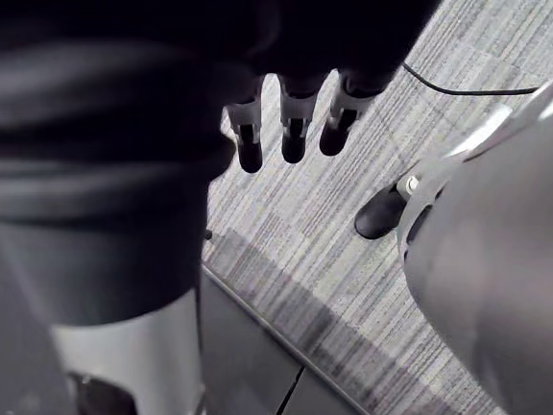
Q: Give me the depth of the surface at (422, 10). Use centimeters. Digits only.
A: 6.9
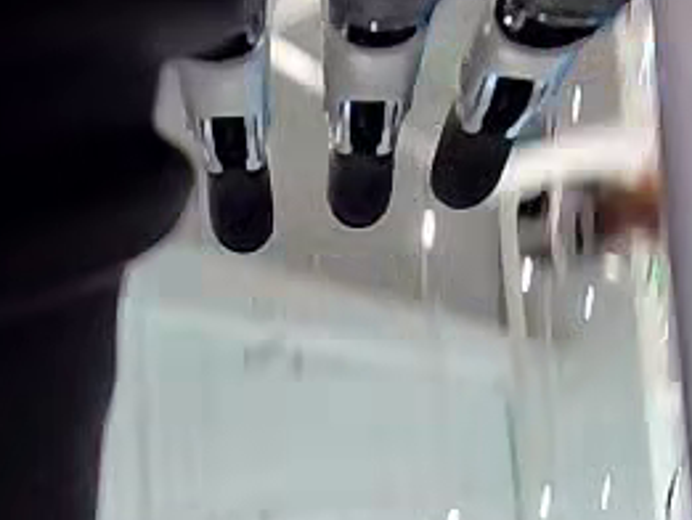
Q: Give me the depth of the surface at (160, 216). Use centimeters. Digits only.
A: 5.2
